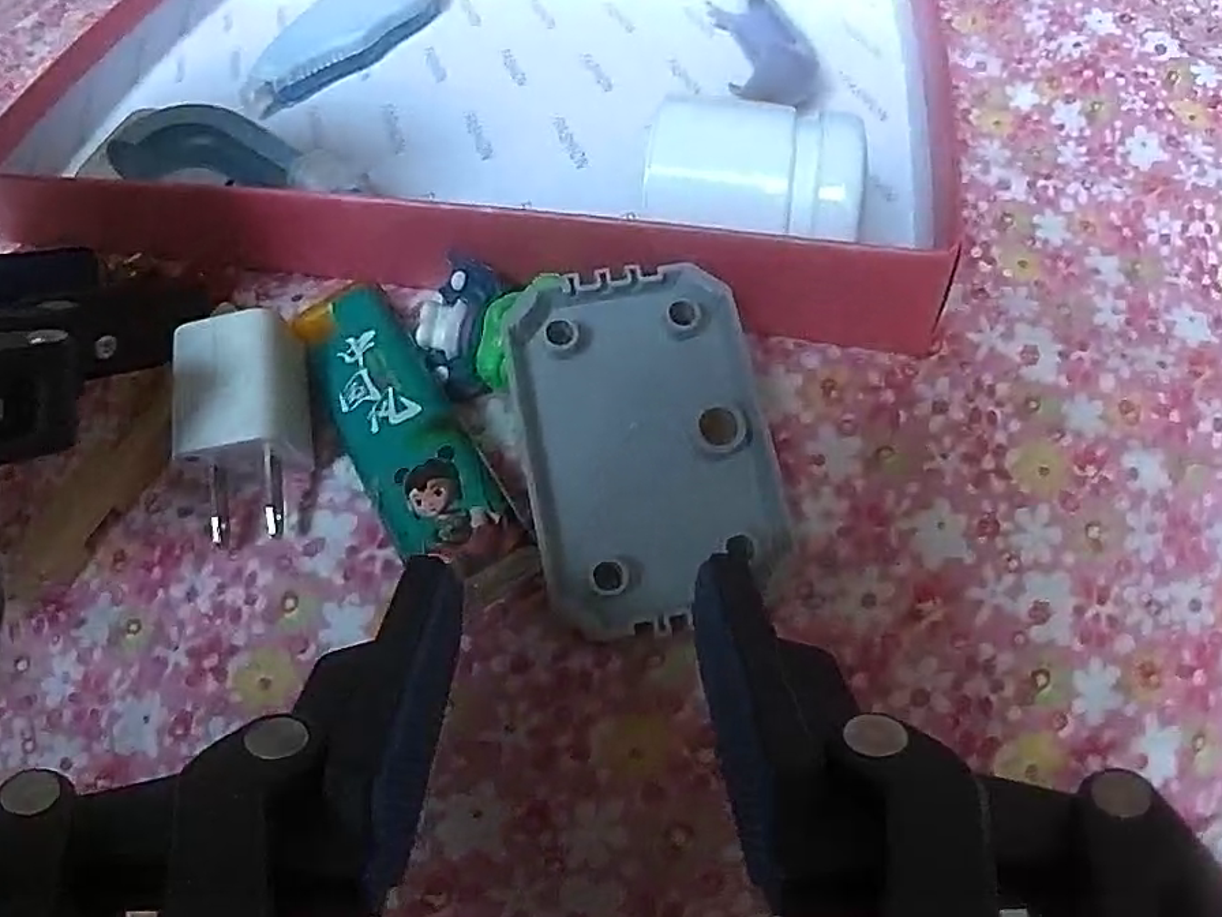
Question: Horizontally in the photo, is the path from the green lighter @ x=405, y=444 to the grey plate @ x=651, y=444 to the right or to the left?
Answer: Right.

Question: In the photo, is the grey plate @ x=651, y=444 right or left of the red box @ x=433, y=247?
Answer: Right.

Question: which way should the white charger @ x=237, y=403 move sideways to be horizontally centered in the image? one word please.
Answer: Right.

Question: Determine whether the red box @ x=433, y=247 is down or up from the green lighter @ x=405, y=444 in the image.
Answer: Up.

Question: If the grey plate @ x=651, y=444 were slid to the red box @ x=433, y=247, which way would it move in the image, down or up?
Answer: Up.

